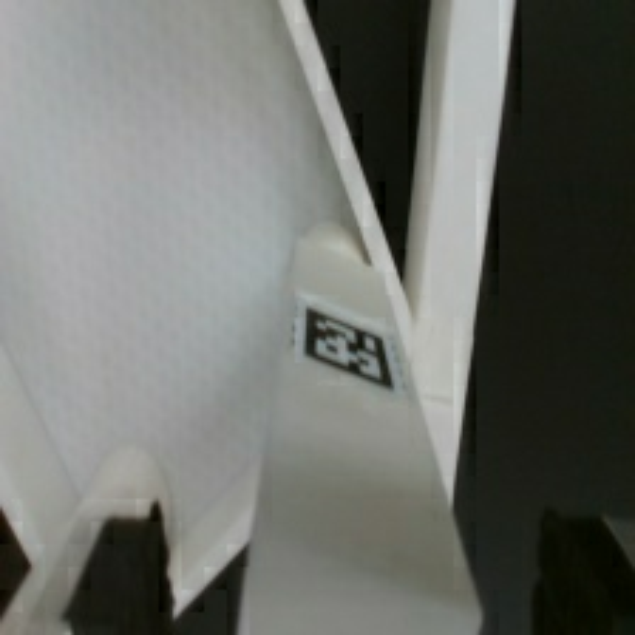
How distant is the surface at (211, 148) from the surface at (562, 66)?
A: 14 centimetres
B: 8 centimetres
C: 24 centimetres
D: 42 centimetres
A: 14 centimetres
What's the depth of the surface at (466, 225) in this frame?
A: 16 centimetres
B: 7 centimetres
A: 16 centimetres
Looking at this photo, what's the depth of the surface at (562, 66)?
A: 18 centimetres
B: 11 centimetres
A: 18 centimetres
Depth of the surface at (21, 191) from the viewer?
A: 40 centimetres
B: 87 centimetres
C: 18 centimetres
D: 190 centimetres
C: 18 centimetres
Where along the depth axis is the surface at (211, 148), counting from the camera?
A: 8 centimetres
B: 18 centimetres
B: 18 centimetres
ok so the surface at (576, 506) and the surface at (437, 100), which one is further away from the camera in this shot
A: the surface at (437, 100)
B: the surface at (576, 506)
B: the surface at (576, 506)
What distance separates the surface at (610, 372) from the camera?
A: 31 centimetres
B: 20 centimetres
B: 20 centimetres
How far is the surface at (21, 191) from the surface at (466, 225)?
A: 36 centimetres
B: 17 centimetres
B: 17 centimetres
